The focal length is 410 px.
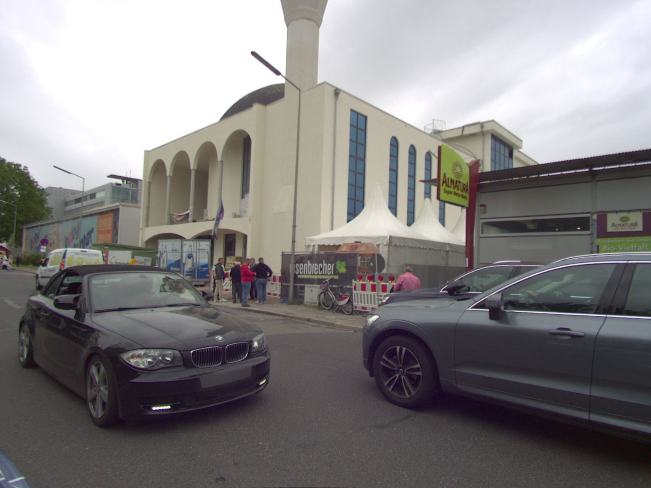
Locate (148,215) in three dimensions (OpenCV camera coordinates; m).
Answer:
(-17.08, -2.68, 38.37)

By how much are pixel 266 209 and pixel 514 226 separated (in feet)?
50.8

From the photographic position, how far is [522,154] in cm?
4892

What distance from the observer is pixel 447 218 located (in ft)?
112

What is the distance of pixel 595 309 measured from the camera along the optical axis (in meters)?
3.53

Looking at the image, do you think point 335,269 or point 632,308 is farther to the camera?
point 335,269

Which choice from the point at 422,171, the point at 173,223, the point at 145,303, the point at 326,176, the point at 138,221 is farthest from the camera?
the point at 138,221

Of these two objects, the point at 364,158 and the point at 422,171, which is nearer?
the point at 364,158

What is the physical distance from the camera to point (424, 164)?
31564 millimetres

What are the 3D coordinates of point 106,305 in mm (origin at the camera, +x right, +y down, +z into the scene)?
(-3341, 906, 6031)

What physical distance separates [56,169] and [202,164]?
12.3m

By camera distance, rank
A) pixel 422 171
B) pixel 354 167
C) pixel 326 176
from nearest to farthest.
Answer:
pixel 326 176 → pixel 354 167 → pixel 422 171

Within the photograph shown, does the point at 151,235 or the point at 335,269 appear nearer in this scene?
the point at 335,269

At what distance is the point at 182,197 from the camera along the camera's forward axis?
40.9 meters

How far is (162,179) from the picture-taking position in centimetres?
3945

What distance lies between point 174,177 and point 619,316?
41.5m

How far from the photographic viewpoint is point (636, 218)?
12852 mm

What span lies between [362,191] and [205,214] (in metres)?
15.6

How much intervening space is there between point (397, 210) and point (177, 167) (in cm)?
2359

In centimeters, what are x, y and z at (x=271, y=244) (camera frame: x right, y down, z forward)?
(-348, 1, 2575)

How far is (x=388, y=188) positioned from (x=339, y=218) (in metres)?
5.66

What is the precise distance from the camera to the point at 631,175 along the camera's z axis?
13.1 metres

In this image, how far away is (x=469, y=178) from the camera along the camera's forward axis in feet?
46.1
